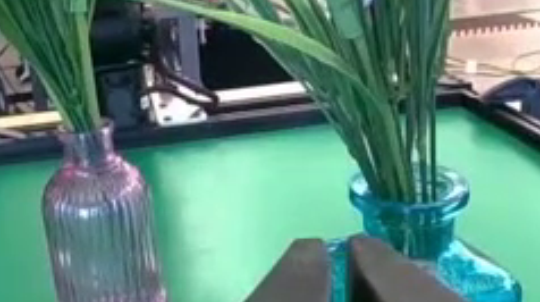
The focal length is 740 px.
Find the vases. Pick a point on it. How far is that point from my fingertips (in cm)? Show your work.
Where the fingertips would meet: pixel (327, 282), depth ≈ 10.9 cm
Vases: pixel (103, 253), depth ≈ 37.7 cm
Forward = object depth - fingertip depth = 37.7 - 10.9 = 26.8 cm
Right of the fingertips ≈ -8.9 cm
Down from the fingertips ≈ 3.1 cm
Straight-line distance = √(forward² + right² + down²) = √(26.8² + (-8.9)² + 3.1²) = 28.4 cm
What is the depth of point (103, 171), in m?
0.378
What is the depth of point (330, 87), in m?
0.259
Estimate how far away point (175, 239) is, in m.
0.557
